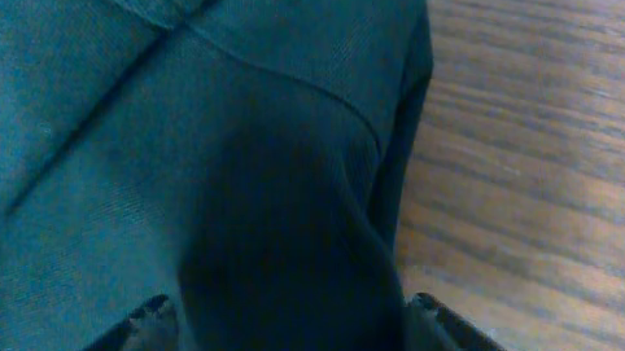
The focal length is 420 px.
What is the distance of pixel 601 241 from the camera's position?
0.114 m

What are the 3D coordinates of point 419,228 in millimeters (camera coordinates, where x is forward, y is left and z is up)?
(120, -30, -15)

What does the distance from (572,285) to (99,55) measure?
13.2cm

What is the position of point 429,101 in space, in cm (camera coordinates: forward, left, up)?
(12.0, -3.3, 2.1)

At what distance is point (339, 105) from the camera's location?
0.106 metres

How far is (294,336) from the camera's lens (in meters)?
0.101

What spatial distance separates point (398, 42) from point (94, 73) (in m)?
0.077

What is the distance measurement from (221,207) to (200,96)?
0.094 ft

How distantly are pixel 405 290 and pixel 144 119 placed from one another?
0.277 ft

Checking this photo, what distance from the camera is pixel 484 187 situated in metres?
0.118

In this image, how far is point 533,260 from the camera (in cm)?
11.6

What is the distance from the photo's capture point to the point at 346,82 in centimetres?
10.6

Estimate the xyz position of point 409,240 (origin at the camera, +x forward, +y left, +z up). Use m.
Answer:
(0.120, -0.027, -0.018)

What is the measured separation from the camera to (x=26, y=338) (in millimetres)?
111

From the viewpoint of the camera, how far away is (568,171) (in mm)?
115

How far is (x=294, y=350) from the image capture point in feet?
0.329

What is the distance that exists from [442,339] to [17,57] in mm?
101
